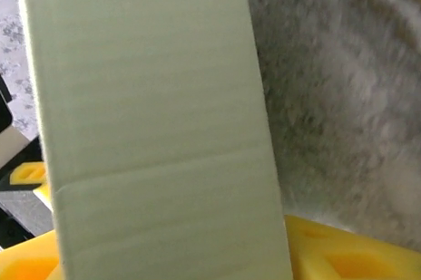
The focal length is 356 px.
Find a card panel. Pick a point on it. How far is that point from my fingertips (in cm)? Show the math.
Where the fingertips would meet: pixel (195, 232), depth ≈ 9.3 cm
Card panel: pixel (144, 107), depth ≈ 6.0 cm
Ahead = object depth − fingertip depth = 6.0 − 9.3 = -3.3 cm
Right of the fingertips ≈ -0.9 cm
Down from the fingertips ≈ -3.4 cm
Distance = √(ahead² + right² + down²) = √((-3.3)² + (-0.9)² + (-3.4)²) = 4.8 cm
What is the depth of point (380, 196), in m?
0.079
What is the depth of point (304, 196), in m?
0.108
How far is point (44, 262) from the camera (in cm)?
7.1
